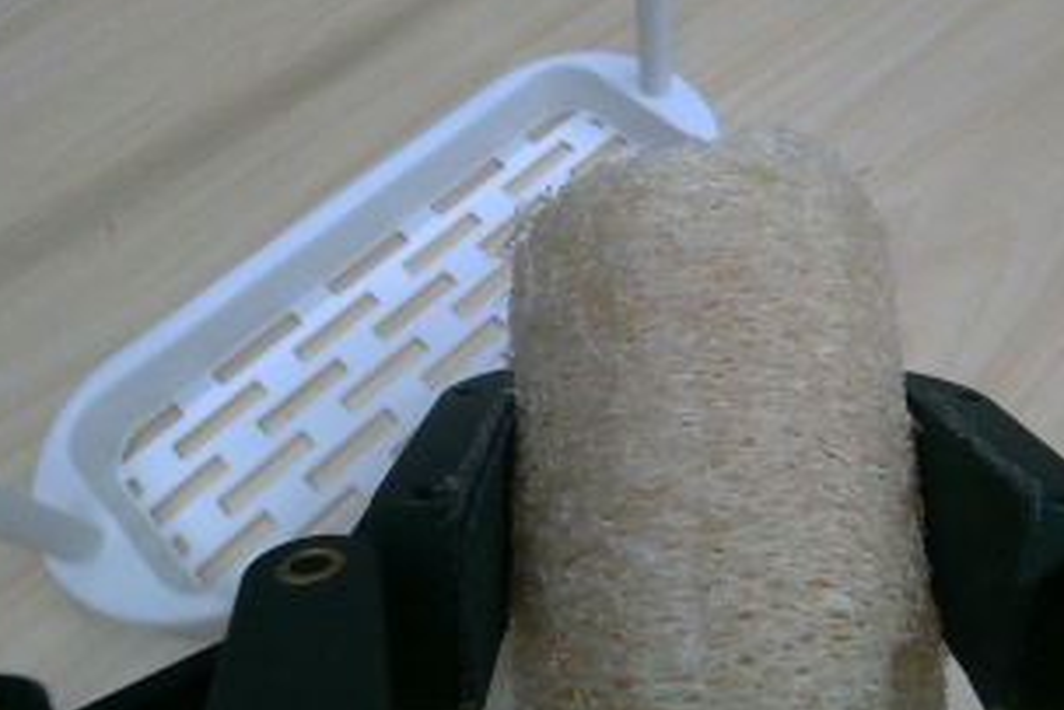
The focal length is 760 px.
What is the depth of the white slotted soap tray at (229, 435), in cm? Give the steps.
Physical size ≈ 16.6 cm
Opposite edges: (57, 573), (694, 92)
Apparent size = √((694 − 57)² + (573 − 92)²) = 798 px
Distance = focal length × physical size ÷ apparent size = 760 × 16.6 ÷ 798 = 15.8 cm
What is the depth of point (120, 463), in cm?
16.1
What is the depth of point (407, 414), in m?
0.164
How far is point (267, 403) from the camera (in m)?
0.166
